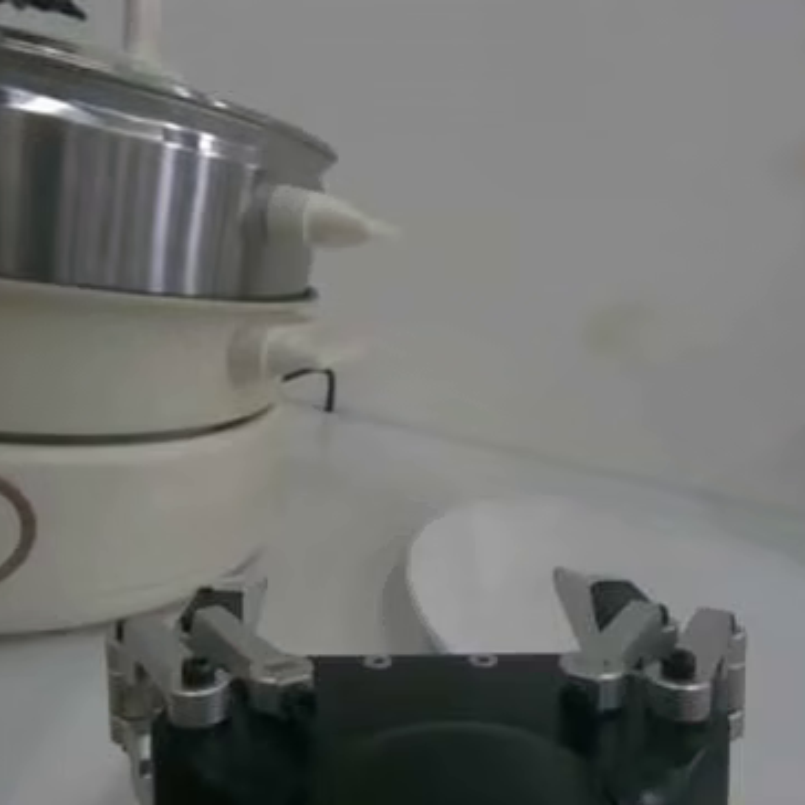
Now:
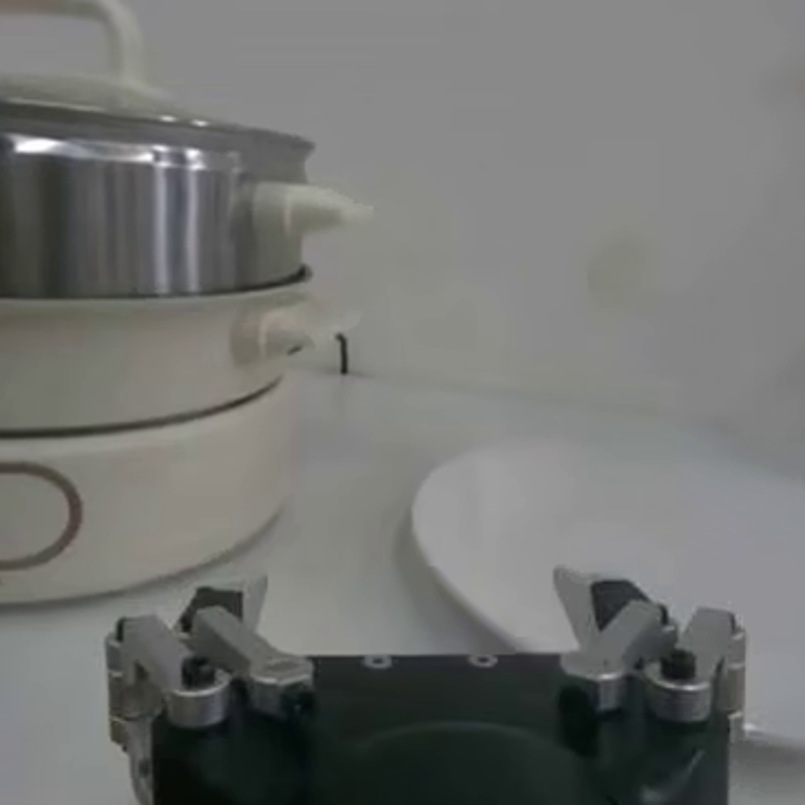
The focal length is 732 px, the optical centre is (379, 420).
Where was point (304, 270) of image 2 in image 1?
[309, 291]
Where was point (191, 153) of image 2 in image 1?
[205, 138]
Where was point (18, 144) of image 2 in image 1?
[12, 100]
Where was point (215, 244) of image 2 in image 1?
[223, 244]
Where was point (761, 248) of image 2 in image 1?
[766, 323]
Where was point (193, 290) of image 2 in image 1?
[191, 293]
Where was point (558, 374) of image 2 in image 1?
[551, 434]
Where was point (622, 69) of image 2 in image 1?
[639, 132]
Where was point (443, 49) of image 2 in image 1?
[461, 94]
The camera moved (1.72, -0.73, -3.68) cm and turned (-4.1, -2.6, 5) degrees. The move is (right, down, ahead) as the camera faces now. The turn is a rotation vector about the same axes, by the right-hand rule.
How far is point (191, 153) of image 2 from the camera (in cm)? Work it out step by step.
In image 1: (205, 138)
Lens distortion: small
Without the rotation = (205, 138) rotated by (4.1, 2.6, -5) degrees = (208, 95)
Shift in y = 95 - 153 = -58 px
Pixels from centre = 95 - 420 = -325 px
Depth = (focal length * move down - pixels from centre * move ahead) / shift = (732 * (-0.73) - (-325) * (-3.68)) / (-58) = (-534.36 - 1196) / (-58) = -1730.36 / (-58) = 29.8 cm
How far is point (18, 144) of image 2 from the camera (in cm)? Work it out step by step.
In image 1: (12, 100)
Lens distortion: small
Without the rotation = (12, 100) rotated by (4.1, 2.6, -5) degrees = (13, 76)
Shift in y = 76 - 144 = -68 px
Pixels from centre = 76 - 420 = -344 px
Depth = (focal length * move down - pixels from centre * move ahead) / shift = (732 * (-0.73) - (-344) * (-3.68)) / (-68) = (-534.36 - 1265.92) / (-68) = -1800.28 / (-68) = 26.5 cm
